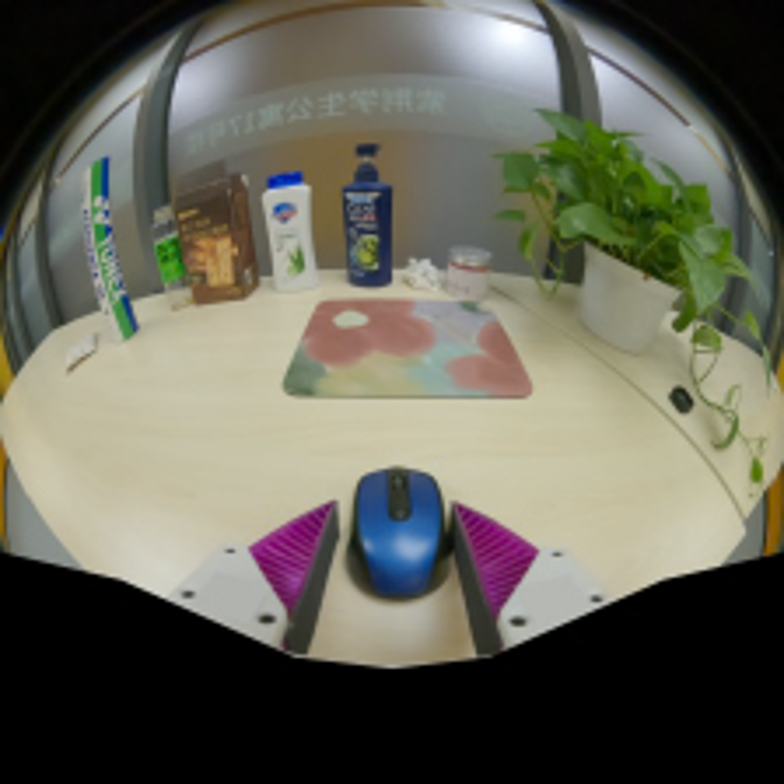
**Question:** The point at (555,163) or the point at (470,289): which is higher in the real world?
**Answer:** the point at (555,163)

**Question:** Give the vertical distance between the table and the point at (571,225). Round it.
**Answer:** 17 cm

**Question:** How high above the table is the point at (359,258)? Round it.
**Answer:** 5 cm

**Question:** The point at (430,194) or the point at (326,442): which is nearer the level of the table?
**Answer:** the point at (326,442)

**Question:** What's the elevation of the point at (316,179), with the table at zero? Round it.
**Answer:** 18 cm

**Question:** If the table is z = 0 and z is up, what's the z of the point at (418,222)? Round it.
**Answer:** 8 cm

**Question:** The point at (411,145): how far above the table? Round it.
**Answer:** 25 cm

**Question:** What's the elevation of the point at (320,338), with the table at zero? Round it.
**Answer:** 0 cm

